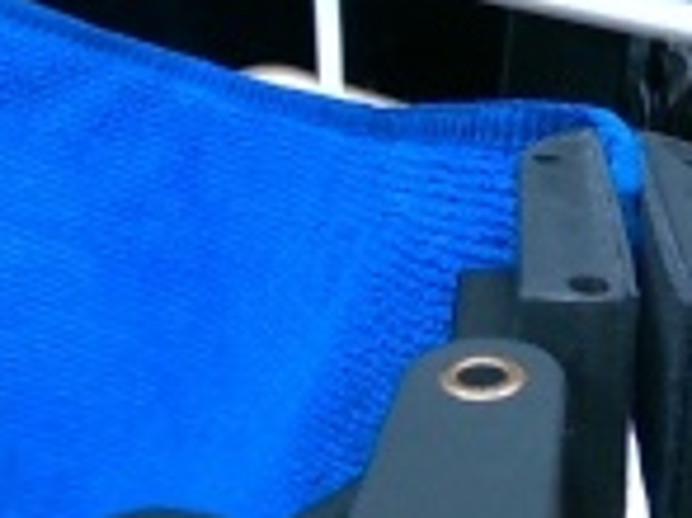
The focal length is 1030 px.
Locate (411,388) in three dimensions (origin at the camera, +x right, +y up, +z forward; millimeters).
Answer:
(5, -9, 71)

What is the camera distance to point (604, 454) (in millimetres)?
80

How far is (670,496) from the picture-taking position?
0.08 m

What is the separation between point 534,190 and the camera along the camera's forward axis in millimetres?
95

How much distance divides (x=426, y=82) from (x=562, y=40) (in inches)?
9.52

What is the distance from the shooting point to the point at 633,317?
7.7cm

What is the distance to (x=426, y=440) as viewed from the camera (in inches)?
2.59

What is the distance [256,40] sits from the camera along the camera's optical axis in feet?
5.40

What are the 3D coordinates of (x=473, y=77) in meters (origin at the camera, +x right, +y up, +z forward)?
(0.209, 0.295, 1.644)

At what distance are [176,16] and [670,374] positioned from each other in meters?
1.55

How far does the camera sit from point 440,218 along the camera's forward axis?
0.516 feet

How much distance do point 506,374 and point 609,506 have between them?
0.057ft

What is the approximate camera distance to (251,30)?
1.64 metres

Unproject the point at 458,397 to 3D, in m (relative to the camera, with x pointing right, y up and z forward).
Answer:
(0.008, -0.009, 0.069)

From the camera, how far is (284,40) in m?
1.67
